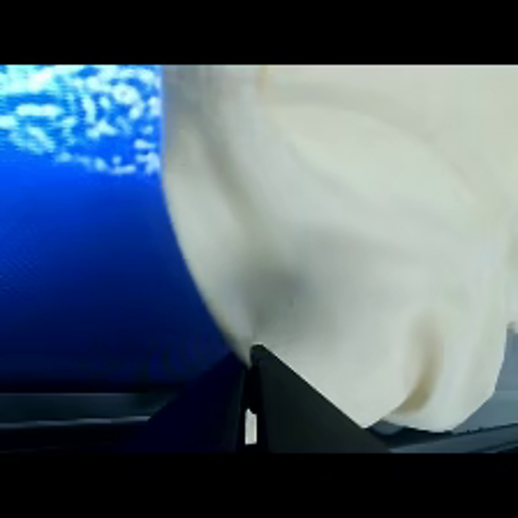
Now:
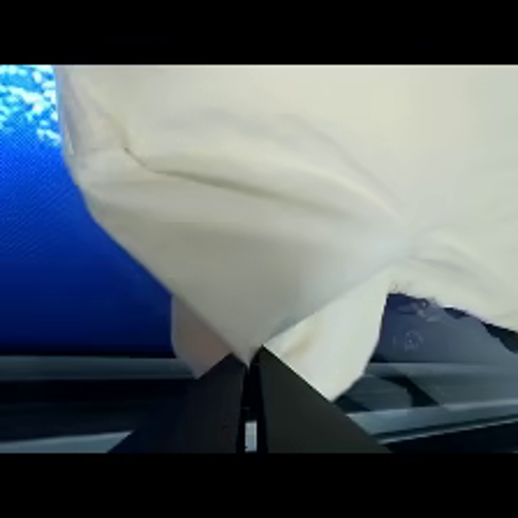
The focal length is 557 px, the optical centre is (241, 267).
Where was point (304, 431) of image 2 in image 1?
on the gripper
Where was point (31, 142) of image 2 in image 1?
moved
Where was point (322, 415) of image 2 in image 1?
on the gripper
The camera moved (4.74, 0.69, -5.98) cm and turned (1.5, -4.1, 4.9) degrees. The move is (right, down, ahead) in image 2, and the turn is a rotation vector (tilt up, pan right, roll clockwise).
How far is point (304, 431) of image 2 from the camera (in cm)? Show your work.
In image 1: it moves with the camera, so can't triangulate
Estimated depth ≈ 11.0 cm
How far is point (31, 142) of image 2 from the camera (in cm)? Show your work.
In image 1: it moved, so can't triangulate
Estimated depth ≈ 17.6 cm
